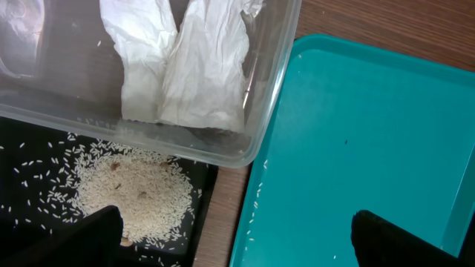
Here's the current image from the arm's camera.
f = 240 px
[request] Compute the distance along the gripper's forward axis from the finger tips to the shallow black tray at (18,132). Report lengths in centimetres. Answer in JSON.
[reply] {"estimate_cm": 17.9}
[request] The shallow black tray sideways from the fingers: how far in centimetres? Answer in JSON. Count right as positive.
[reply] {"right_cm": -25.5}
